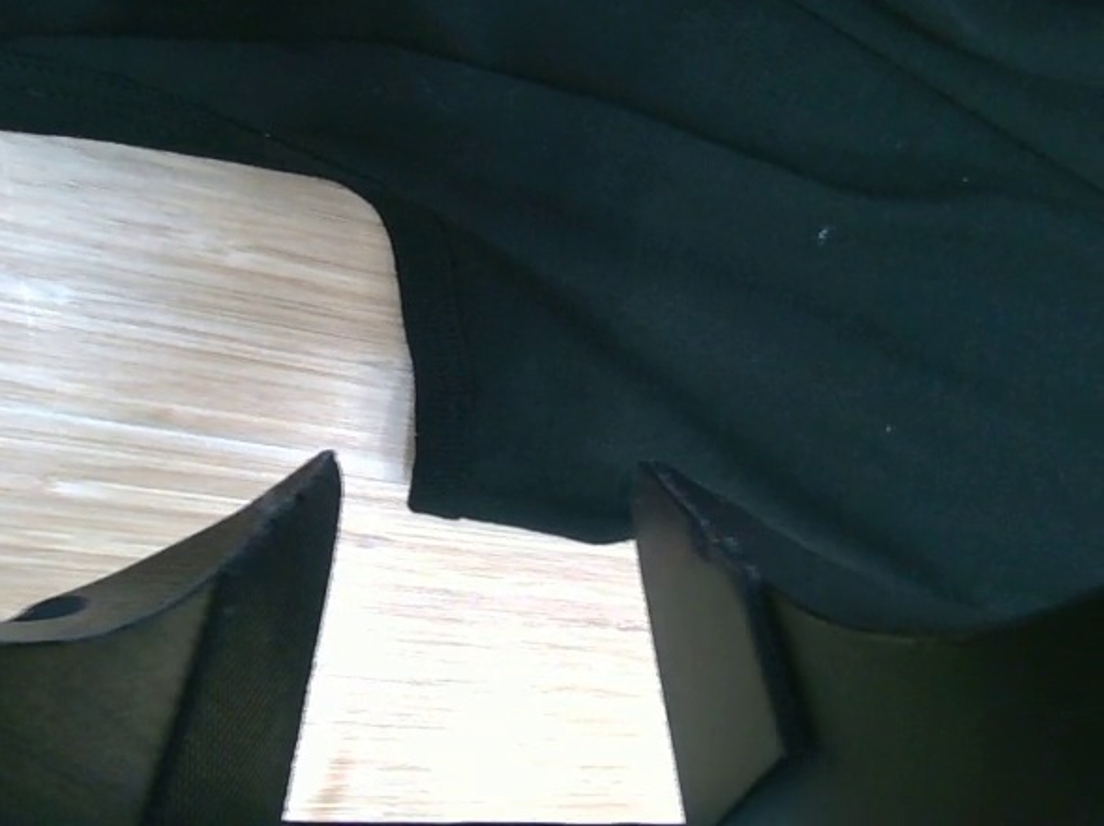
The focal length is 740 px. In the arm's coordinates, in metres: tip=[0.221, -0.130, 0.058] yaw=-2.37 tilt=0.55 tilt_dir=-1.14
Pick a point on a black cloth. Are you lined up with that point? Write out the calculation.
Black cloth: pixel (741, 199)
Going straight down, the gripper lands at: (455, 387)
Gap right in the picture ≈ 0.074 m
Gap up in the picture ≈ 0.047 m
Picture right, in the arm's axes = (cos(yaw), sin(yaw)) = (cos(-2.37), sin(-2.37)) = (-0.717, -0.697)
Picture up, in the arm's axes = (-sin(yaw), cos(yaw)) = (0.697, -0.717)
Move = gap right × picture right + gap up × picture up = 0.074 × (-0.717, -0.697) + 0.047 × (0.697, -0.717) = (-0.020, -0.085) m
New position = tip + move = (0.221, -0.130) + (-0.020, -0.085) = (0.201, -0.215) m
Length of the move = √((-0.020)² + (-0.085)²) = 0.087 m
Lined up (within 0.02 m)? 0.087 ≥ 0.02, so no
